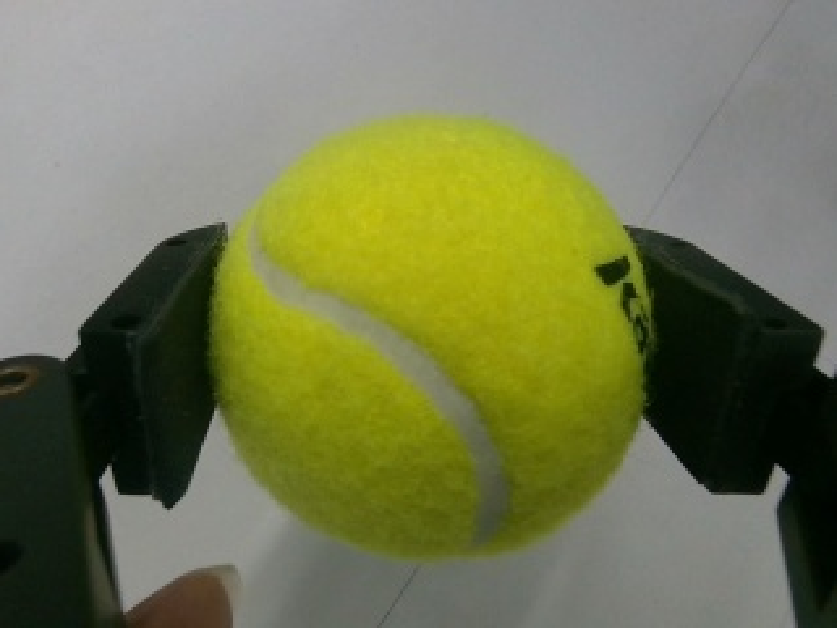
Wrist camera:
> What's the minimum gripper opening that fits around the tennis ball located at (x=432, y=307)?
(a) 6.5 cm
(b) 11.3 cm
(a)
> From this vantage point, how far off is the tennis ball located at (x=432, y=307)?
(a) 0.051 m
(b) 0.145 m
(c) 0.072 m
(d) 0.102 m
(c)
